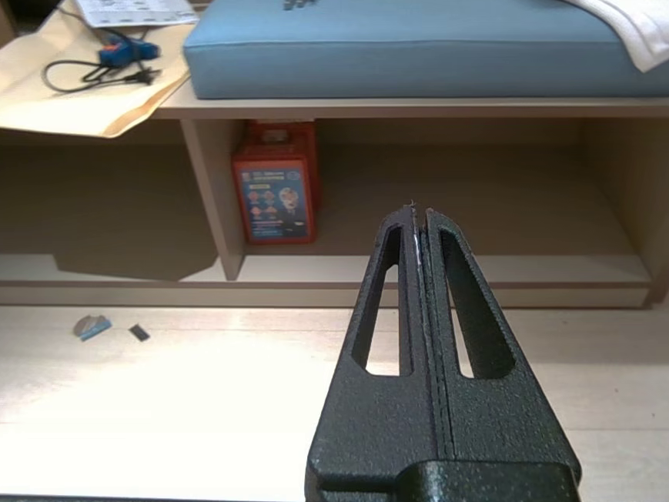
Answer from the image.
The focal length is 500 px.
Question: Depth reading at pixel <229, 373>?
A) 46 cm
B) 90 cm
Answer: B

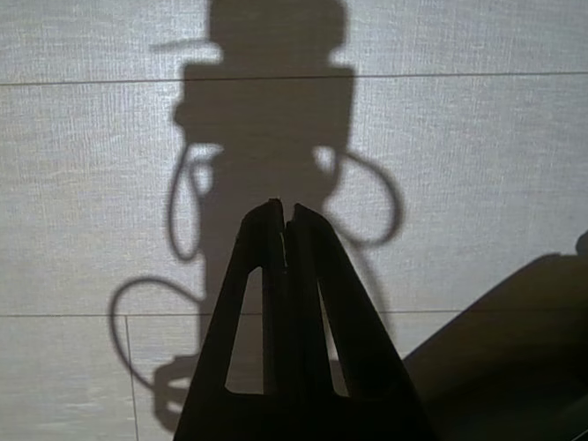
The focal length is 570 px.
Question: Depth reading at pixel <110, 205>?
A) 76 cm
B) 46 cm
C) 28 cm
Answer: B

